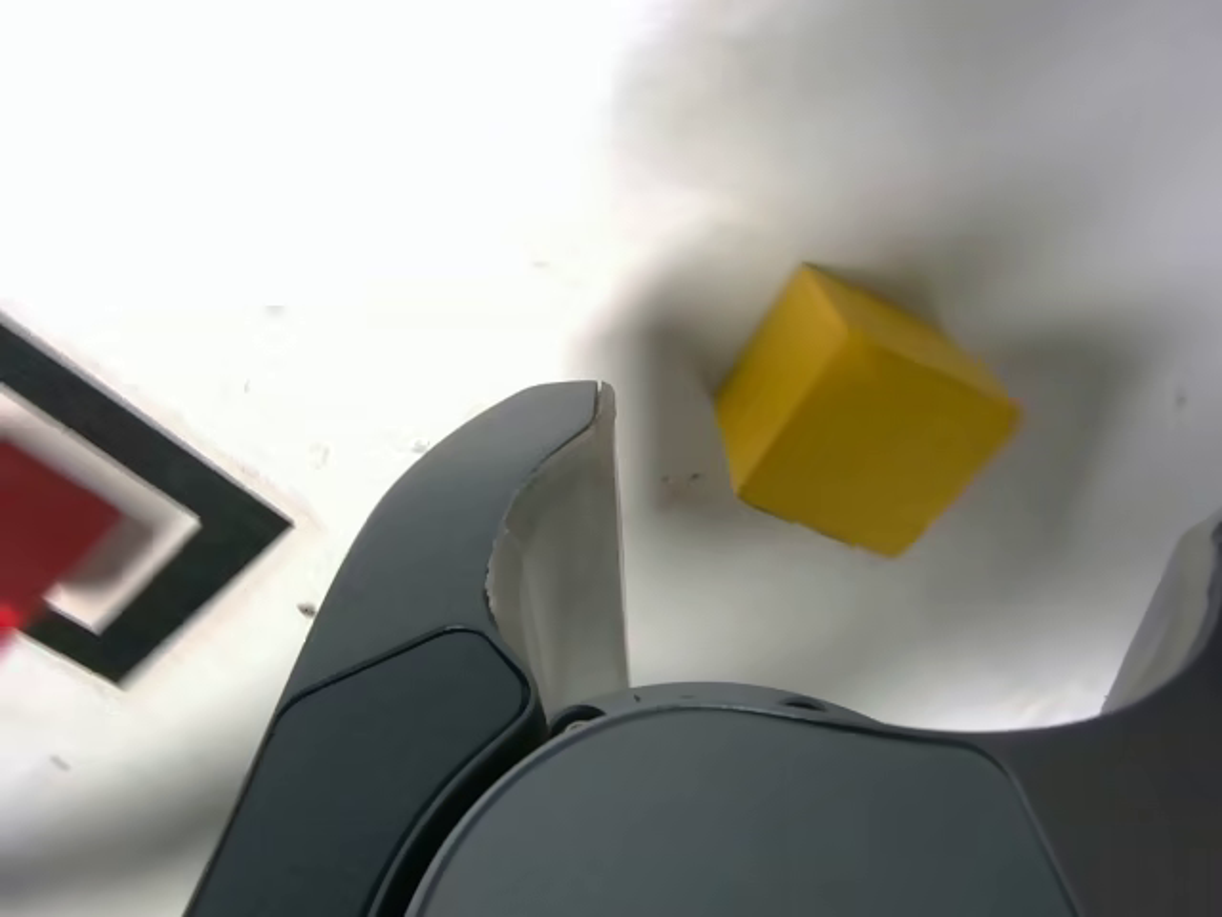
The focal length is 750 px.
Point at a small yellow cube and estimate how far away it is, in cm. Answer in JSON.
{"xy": [863, 409], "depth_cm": 13.8}
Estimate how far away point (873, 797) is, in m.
0.053
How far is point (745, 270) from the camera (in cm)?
16.4
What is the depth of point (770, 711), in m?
0.061
